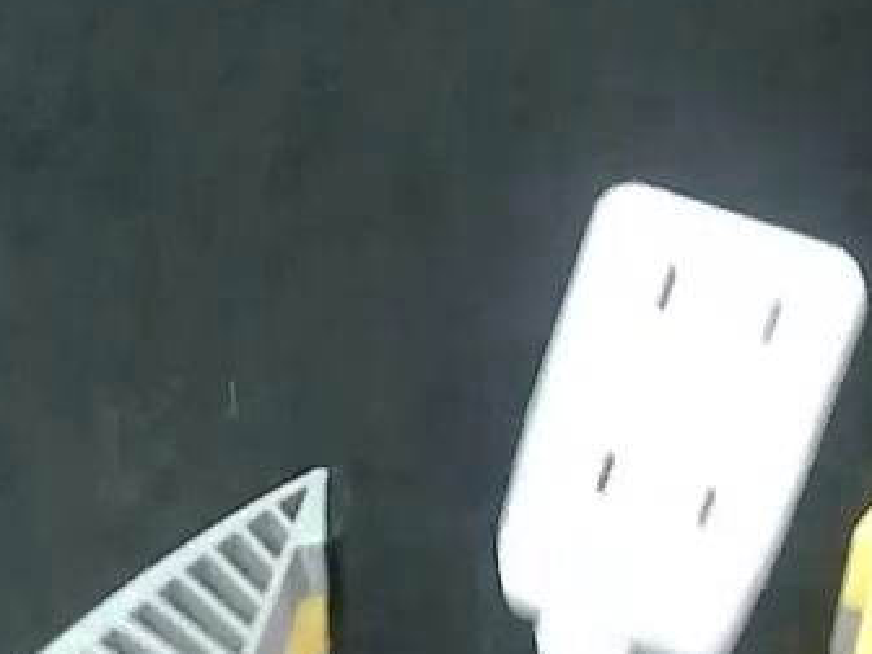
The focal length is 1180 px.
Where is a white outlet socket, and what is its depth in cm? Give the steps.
Position in the image: (683, 416)
Edges: (530, 409), (797, 494)
Apparent size = √((797 - 530)² + (494 - 409)²) = 280 px
True size ≈ 3.0 cm
Depth = focal length × true size / apparent size = 1180 × 3.0 / 280 = 12.6 cm
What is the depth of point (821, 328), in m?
0.12
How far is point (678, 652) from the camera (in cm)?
13.5
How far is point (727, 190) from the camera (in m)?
0.14
